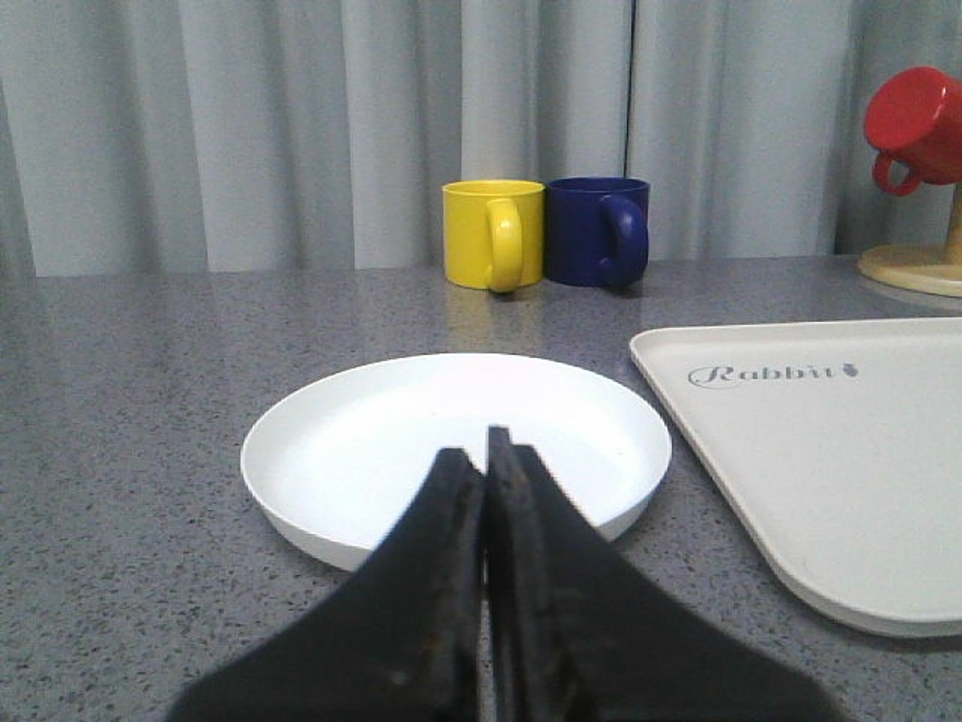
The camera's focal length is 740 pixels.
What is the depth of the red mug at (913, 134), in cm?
57.0
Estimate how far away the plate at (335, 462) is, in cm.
31.2
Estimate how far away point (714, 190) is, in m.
0.699
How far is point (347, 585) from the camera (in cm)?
7.8
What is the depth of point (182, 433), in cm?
37.7
